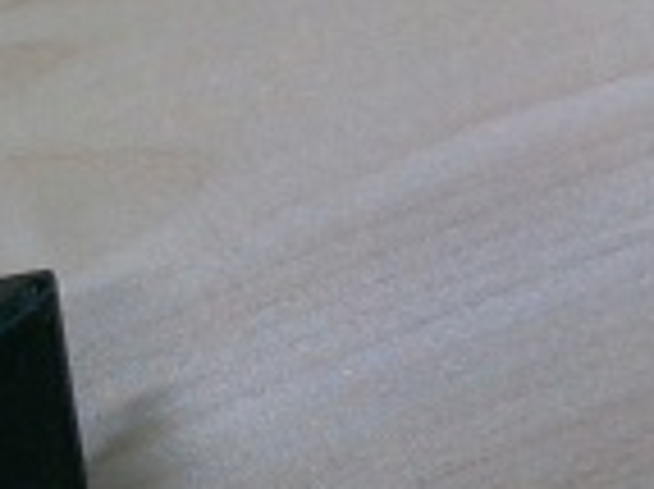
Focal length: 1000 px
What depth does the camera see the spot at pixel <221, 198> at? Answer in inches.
4.5
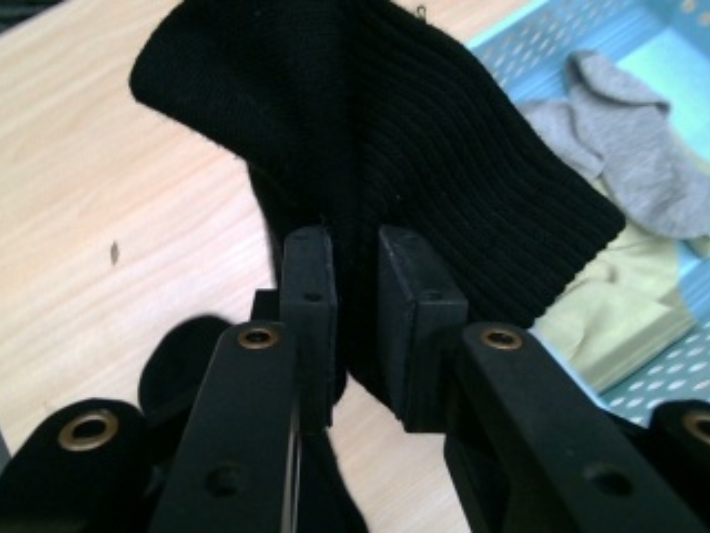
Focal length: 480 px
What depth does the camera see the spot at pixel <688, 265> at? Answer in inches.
12.6
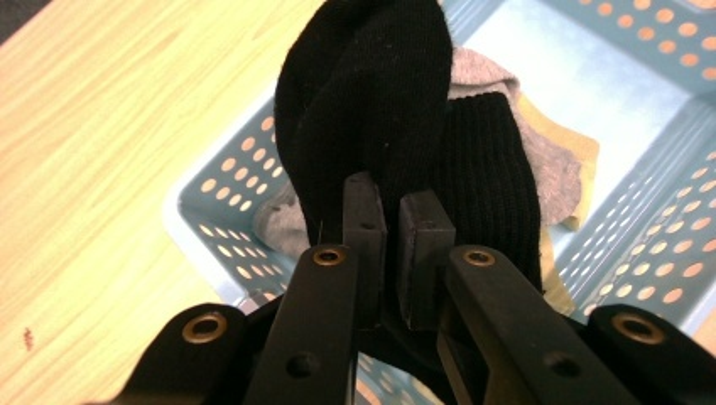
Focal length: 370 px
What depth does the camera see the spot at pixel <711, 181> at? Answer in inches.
7.7
